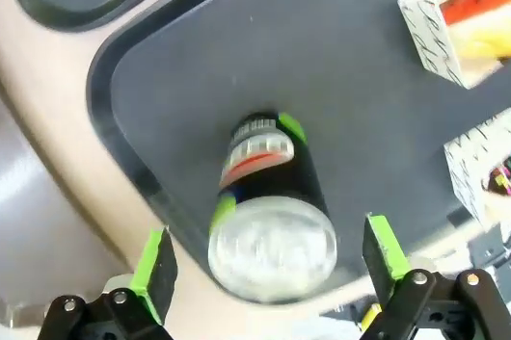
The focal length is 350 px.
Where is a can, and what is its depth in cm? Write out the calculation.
Pixel: (273, 237)
Edges: (217, 207), (326, 207)
Size in pixels = 326 - 217 = 109 px
True size ≈ 4.4 cm
Depth = focal length * true size / size in pixels = 350 * 4.4 / 109 = 14.1 cm
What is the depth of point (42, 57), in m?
0.21
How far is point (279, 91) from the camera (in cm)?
22.6
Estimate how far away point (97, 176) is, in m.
0.25
